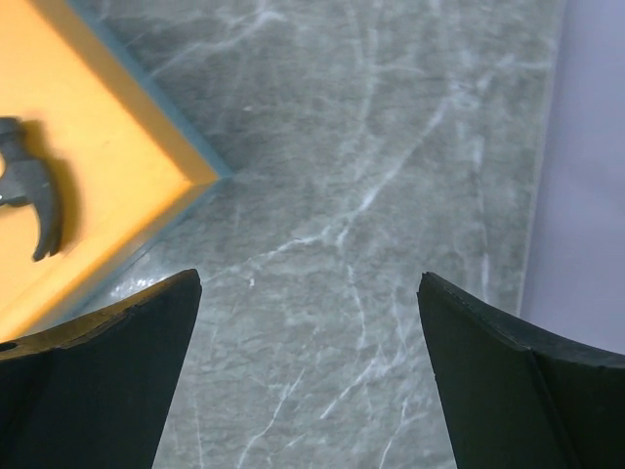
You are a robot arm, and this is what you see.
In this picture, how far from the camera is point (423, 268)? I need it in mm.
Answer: ~362 mm
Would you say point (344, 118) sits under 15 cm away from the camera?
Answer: Nope
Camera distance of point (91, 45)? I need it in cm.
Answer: ~19.3 cm
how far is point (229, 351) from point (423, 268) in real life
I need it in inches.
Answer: ~7.8 in
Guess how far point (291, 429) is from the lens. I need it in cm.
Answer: ~38.2 cm
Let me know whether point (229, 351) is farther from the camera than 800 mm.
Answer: Nope
